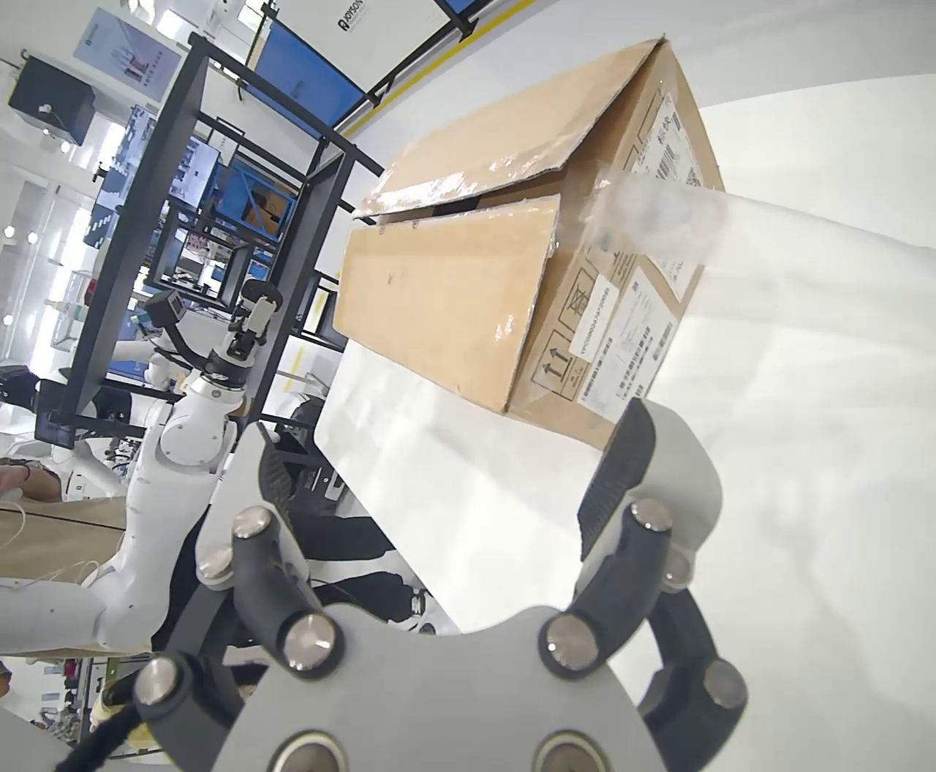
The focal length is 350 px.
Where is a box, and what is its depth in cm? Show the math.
Position in the image: (485, 282)
Opposite edges: (461, 394), (614, 53)
Size in the image = √((614 - 461)² + (394 - 53)²) = 374 px
True size ≈ 23.2 cm
Depth = focal length · true size / size in the image = 350 · 23.2 / 374 = 21.7 cm
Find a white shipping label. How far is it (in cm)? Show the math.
Position in the image: (638, 336)
Opposite edges: (604, 417), (656, 292)
Size in the image = √((656 - 604)² + (417 - 292)²) = 135 px
True size ≈ 10.2 cm
Depth = focal length · true size / size in the image = 350 · 10.2 / 135 = 26.4 cm
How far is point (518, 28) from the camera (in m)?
1.84
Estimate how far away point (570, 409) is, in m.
0.24
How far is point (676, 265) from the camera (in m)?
0.26
